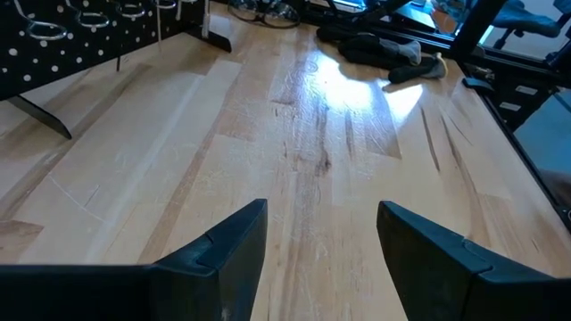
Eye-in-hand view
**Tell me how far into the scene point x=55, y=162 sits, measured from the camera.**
It's about 0.251m away.

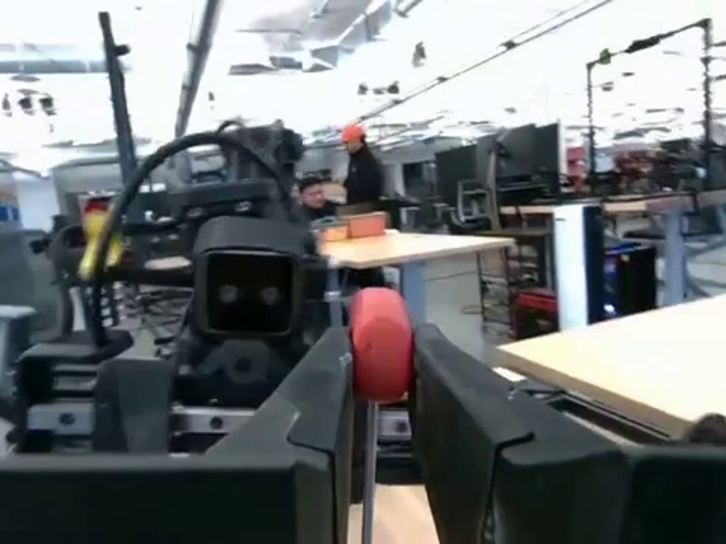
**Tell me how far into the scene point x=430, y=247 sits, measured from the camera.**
It's about 2.182m away.

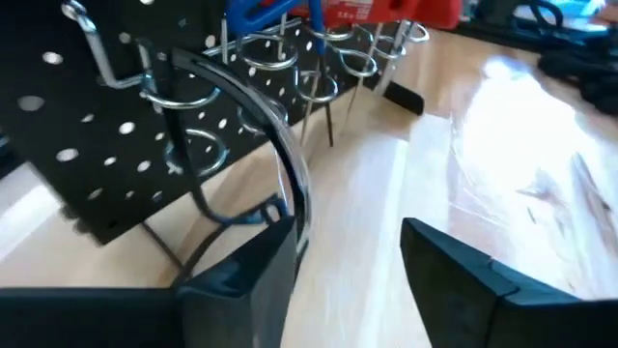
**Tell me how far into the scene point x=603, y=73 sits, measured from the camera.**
It's about 0.366m away.

